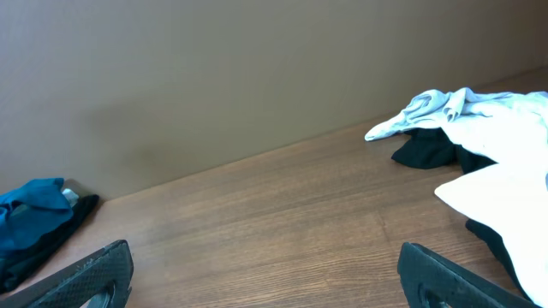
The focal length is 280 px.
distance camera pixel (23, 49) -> 53.7 centimeters
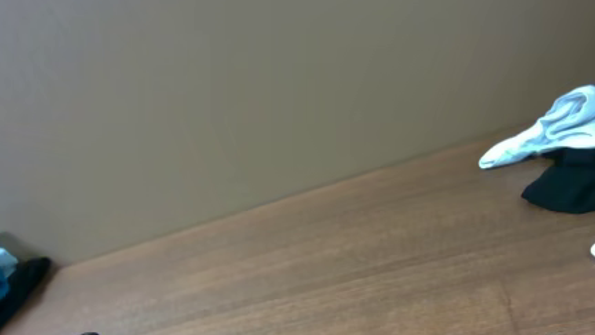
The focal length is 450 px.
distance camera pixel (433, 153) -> 60.0 centimeters
